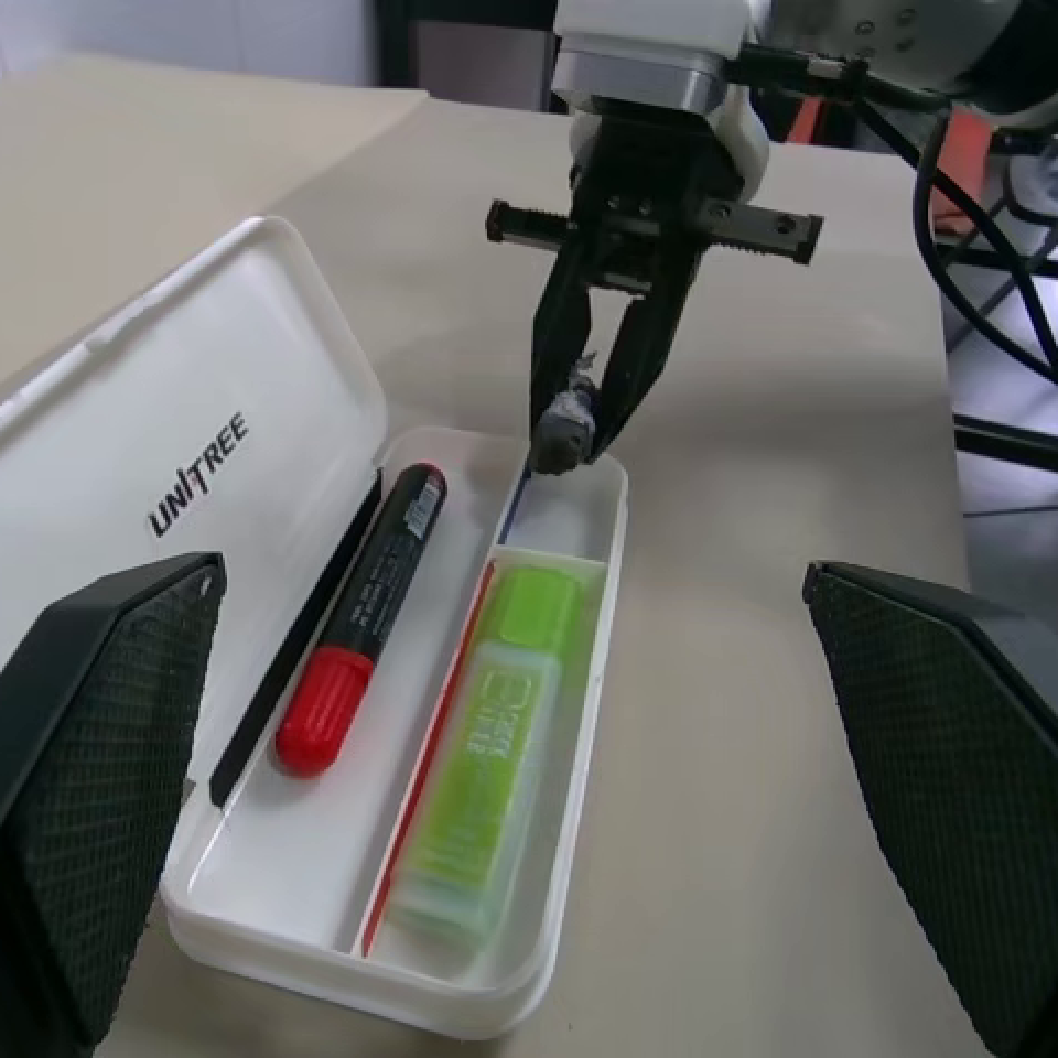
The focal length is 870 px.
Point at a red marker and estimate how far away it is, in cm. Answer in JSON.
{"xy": [320, 715], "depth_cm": 23.9}
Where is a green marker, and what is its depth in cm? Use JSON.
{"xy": [457, 869], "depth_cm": 21.5}
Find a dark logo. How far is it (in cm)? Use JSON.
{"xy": [192, 479], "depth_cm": 23.3}
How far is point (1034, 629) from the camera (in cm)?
7.3
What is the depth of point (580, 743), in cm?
24.4
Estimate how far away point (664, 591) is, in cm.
30.0
